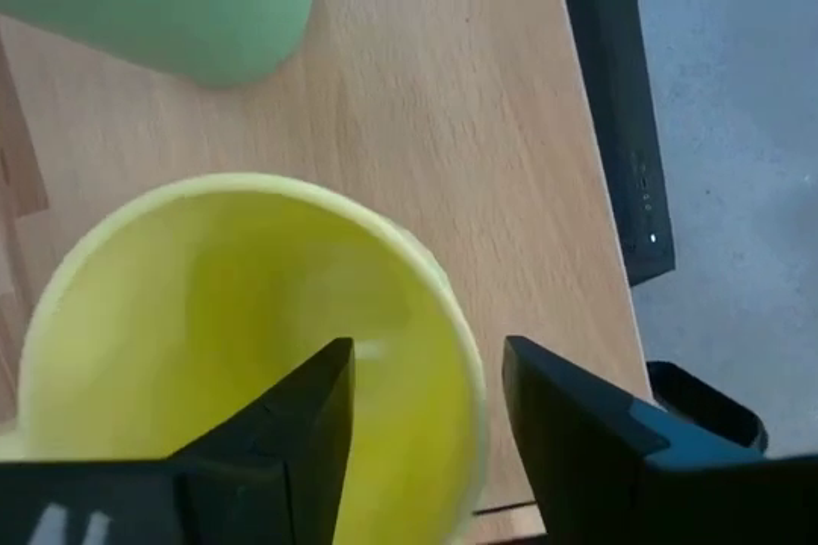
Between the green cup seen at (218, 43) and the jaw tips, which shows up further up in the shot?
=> the green cup seen at (218, 43)
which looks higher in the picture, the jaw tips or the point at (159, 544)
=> the jaw tips
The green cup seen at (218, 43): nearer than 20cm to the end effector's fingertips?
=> yes
